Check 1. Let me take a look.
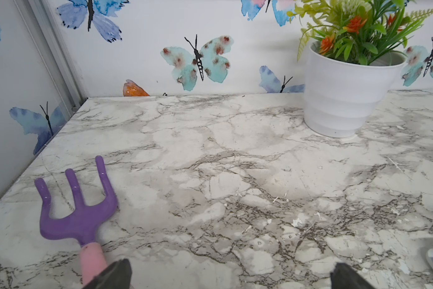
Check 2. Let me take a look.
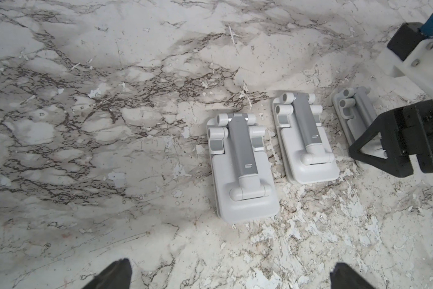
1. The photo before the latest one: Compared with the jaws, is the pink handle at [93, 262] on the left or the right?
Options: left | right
left
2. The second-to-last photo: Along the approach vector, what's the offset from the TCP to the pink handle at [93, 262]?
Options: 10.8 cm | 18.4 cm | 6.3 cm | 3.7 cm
6.3 cm
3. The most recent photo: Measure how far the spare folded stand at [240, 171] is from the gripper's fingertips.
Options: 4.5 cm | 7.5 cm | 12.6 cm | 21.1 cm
12.6 cm
